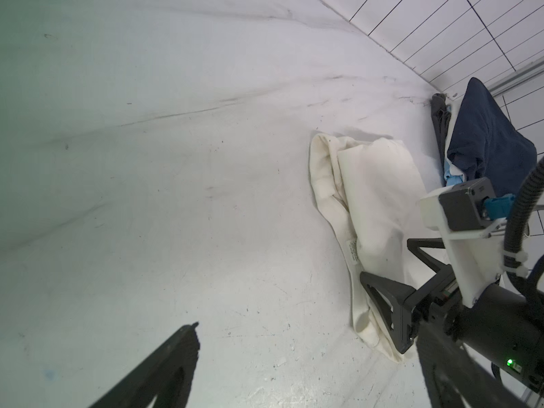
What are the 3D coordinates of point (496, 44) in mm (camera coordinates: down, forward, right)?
(-344, 465, 517)

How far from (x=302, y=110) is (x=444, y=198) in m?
0.19

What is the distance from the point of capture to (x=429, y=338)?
0.08m

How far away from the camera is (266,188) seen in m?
0.24

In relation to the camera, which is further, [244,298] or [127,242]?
[244,298]

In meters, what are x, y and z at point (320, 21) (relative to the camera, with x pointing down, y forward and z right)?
(-0.259, 0.344, 0.075)

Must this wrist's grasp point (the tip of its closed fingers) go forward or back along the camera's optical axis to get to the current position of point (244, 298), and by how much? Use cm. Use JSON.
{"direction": "forward", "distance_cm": 11.0}

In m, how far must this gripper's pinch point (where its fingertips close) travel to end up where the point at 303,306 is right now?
0.14

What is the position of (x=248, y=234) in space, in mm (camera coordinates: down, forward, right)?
(26, 218, -19)

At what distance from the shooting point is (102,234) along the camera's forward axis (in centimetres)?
16.9

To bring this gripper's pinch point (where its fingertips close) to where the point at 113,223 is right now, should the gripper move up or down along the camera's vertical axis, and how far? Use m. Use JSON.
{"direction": "up", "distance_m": 0.038}

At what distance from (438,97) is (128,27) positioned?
572 millimetres

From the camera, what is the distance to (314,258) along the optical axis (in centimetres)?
24.6

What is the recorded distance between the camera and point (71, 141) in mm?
173

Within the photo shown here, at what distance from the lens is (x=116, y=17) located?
0.20m

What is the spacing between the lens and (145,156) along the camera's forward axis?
0.19 m

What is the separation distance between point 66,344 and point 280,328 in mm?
145

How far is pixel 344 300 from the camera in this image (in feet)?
0.83

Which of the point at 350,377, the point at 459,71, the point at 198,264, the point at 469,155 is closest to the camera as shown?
the point at 198,264

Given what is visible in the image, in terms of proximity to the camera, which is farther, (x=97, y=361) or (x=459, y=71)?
(x=459, y=71)

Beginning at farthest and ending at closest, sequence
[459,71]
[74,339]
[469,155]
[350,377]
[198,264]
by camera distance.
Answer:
[459,71], [469,155], [350,377], [198,264], [74,339]

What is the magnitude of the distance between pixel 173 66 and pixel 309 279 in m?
0.23

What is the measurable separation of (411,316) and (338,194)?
0.489 feet

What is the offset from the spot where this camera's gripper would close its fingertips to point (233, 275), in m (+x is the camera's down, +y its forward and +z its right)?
(0.006, 0.110, -0.043)

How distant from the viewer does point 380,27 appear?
17.23 inches
